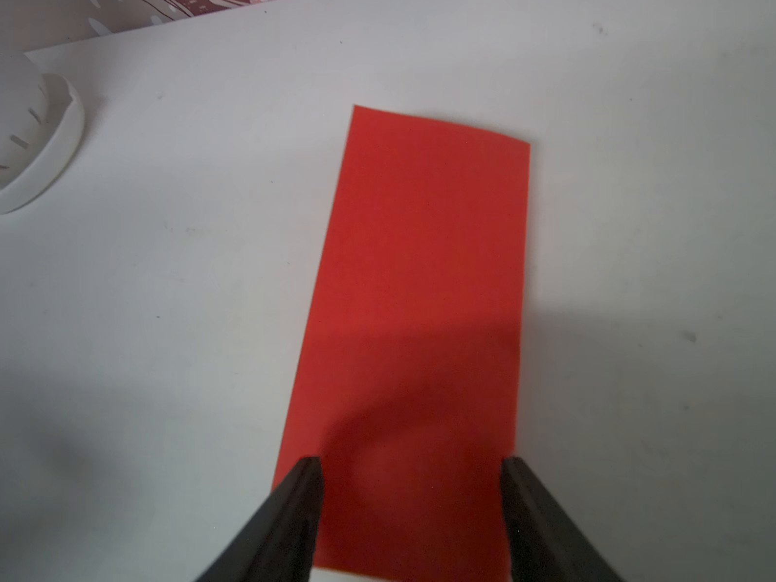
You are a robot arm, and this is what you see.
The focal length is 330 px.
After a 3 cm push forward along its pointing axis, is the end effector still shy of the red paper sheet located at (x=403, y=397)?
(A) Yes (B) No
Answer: (B) No
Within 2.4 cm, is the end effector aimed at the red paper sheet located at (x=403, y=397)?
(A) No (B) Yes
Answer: (B) Yes
